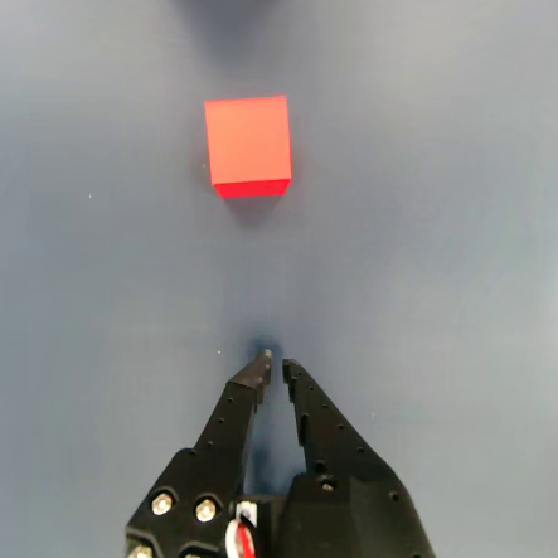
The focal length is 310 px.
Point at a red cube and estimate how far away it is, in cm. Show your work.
Position in the image: (247, 142)
Edges: (208, 150), (290, 144)
Span in pixels = √((290 − 208)² + (150 − 144)²) = 82 px
True span ≈ 3.1 cm
Distance = focal length × true span ÷ span in pixels = 310 × 3.1 ÷ 82 = 11.7 cm
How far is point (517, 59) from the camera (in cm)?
15.4
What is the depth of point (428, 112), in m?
0.15
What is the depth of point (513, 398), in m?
0.16
